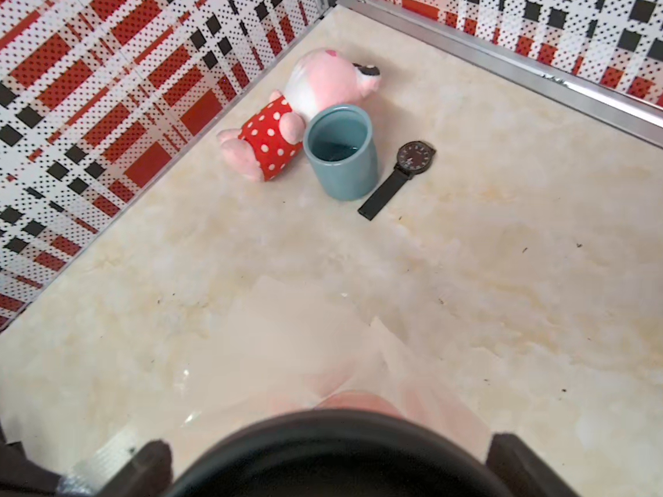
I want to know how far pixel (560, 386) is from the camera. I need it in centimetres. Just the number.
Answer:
33.6
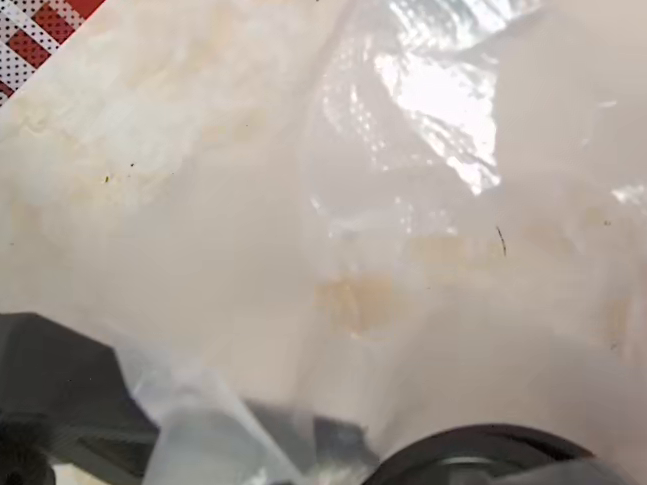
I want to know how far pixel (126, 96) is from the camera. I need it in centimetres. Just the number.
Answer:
50.8
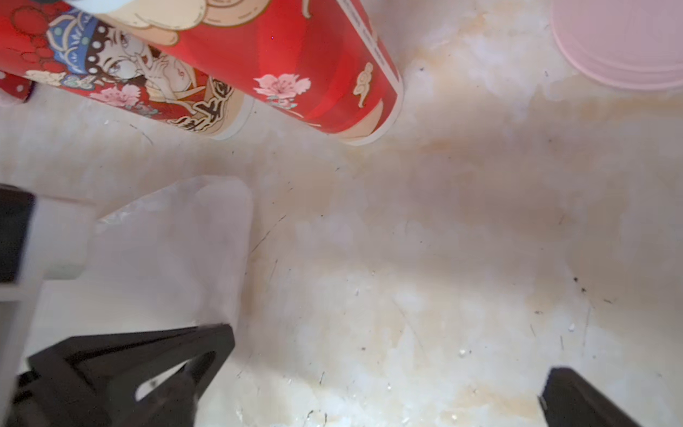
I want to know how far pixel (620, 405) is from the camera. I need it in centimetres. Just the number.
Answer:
15.4
